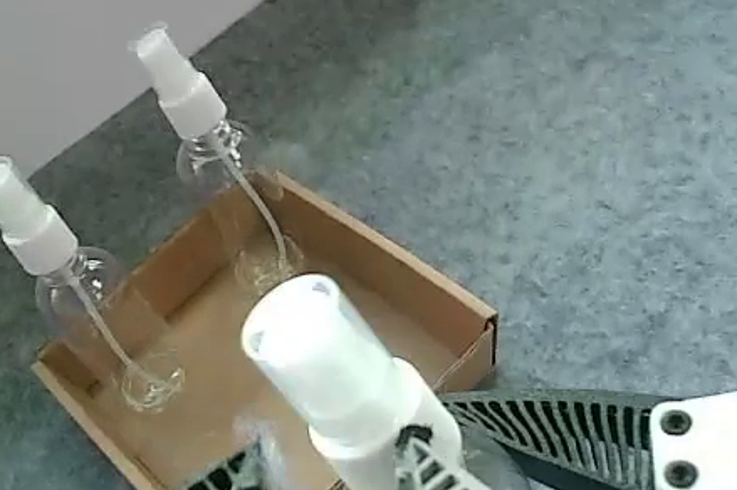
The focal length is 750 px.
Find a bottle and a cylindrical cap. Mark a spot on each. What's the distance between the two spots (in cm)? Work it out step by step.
Bottle: pixel (89, 302), depth ≈ 31.2 cm
Cylindrical cap: pixel (190, 101), depth ≈ 29.8 cm
Difference in the image plane ≈ 9.0 cm
Depth difference = 31.2 - 29.8 = 1.4 cm
Total distance = √(difference in the image plane² + depth difference²) = √(9.0² + 1.4²) = 9.1 cm
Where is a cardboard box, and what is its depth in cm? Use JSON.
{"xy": [428, 319], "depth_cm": 34.7}
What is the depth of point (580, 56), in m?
0.427
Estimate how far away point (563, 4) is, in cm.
45.1
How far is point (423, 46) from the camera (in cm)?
46.1
